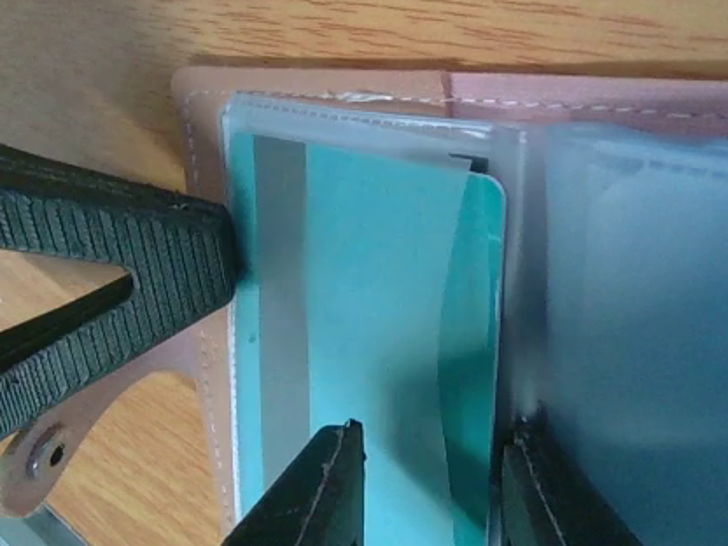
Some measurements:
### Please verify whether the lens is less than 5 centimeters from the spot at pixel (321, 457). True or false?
false

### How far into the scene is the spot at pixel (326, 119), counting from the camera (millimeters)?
Estimated at 101 millimeters.

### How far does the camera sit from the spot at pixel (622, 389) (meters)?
About 0.079 meters.

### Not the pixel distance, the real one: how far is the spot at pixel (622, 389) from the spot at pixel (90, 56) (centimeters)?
Looks like 12.4 centimeters.

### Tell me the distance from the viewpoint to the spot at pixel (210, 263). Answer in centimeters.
Roughly 11.4 centimeters.

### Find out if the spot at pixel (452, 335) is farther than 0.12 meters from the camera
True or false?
false

